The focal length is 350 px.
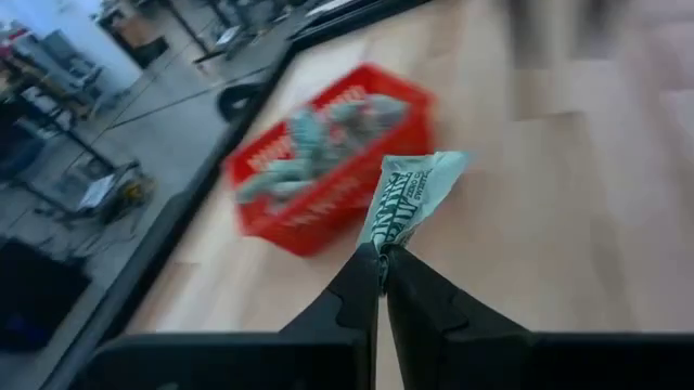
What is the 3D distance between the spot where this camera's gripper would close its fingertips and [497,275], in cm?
11.0

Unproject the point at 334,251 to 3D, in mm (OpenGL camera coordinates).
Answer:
(-11, -39, -258)

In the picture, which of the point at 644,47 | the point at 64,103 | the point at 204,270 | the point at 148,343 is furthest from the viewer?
the point at 64,103

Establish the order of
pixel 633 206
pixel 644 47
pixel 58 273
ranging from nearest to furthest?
pixel 633 206
pixel 644 47
pixel 58 273

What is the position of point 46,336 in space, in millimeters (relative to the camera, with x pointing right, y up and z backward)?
(-1708, -776, -1952)

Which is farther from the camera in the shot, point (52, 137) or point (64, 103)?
point (64, 103)

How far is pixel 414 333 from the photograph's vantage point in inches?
2.87

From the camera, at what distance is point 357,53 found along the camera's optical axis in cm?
46.8

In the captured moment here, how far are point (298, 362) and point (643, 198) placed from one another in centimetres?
21.7

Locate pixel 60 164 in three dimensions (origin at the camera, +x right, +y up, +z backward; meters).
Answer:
(-2.576, 0.304, -3.084)

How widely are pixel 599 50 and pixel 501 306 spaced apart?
220 mm

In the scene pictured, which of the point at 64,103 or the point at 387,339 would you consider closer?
the point at 387,339

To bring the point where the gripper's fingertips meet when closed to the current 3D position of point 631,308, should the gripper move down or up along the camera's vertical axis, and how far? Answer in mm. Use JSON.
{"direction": "down", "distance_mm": 30}

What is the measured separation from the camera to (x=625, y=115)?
219mm

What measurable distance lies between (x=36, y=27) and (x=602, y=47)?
5254 millimetres

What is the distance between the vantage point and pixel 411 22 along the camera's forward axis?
45.3 centimetres

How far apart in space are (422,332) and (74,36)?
5.451 meters

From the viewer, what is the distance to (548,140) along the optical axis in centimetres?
23.4

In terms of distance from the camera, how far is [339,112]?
0.828ft

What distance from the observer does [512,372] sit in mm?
38

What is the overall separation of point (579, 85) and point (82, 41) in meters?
5.396

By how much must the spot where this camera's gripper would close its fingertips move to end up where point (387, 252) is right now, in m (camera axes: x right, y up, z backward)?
(0.001, 0.004, 0.010)

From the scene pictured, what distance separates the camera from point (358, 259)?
0.093 metres

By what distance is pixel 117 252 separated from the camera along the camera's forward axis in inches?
88.27

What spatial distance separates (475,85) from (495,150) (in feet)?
0.290

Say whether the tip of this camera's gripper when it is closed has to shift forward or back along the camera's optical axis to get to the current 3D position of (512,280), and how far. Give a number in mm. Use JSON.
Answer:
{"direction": "forward", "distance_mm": 76}

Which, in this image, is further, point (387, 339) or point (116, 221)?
point (116, 221)
